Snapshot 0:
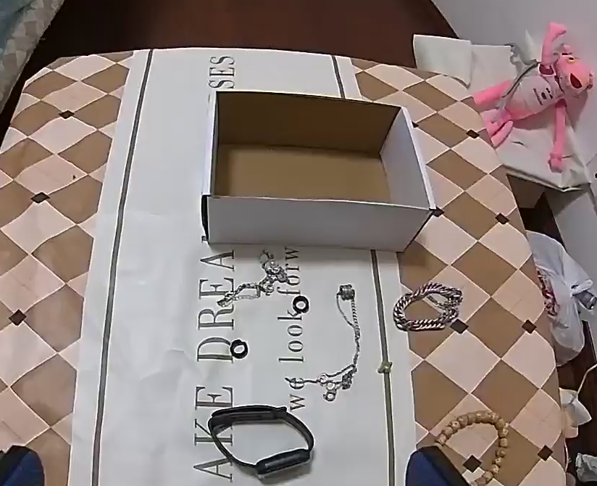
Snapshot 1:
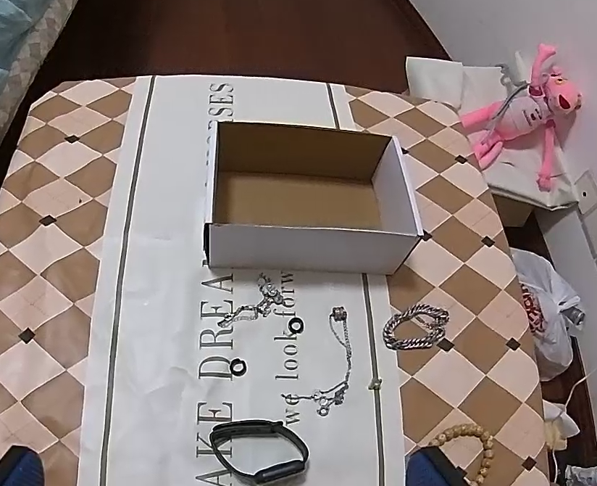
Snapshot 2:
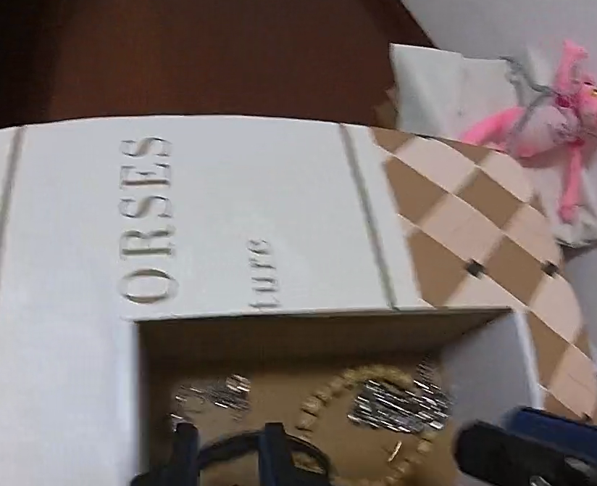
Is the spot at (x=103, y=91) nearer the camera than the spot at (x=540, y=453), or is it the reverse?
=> The spot at (x=540, y=453)
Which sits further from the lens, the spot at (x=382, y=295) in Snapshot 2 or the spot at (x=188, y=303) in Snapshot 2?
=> The spot at (x=382, y=295) in Snapshot 2
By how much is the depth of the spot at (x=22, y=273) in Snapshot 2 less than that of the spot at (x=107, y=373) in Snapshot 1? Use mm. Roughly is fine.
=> 121 millimetres
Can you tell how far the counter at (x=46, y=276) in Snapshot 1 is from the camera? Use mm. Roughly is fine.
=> About 362 millimetres
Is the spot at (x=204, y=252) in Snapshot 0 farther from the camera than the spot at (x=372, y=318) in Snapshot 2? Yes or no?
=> Yes
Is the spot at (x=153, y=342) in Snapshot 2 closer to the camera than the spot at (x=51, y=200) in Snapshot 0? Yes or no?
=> Yes
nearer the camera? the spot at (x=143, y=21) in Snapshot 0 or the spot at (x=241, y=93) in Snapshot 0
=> The spot at (x=241, y=93) in Snapshot 0
